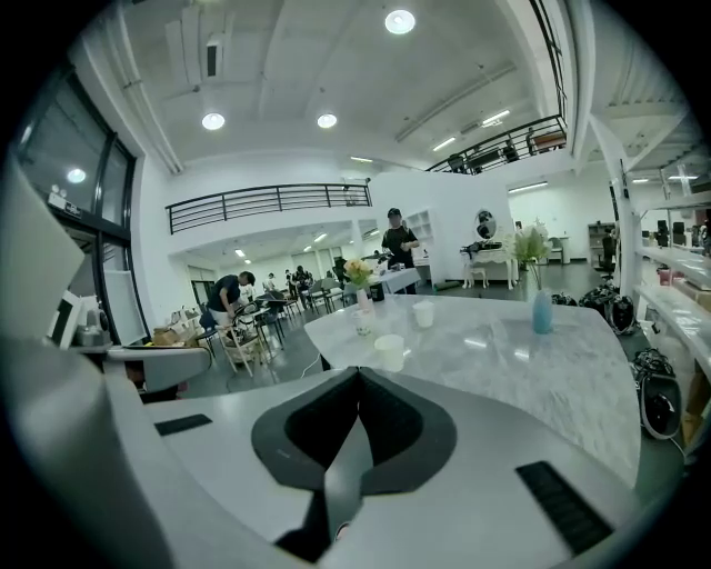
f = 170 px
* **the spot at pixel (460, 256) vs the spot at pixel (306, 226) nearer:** spot at pixel (460, 256)
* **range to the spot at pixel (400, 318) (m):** 0.7
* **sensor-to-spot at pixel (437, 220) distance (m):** 3.7
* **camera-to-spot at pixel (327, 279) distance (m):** 3.8
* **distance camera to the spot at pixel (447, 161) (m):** 4.5
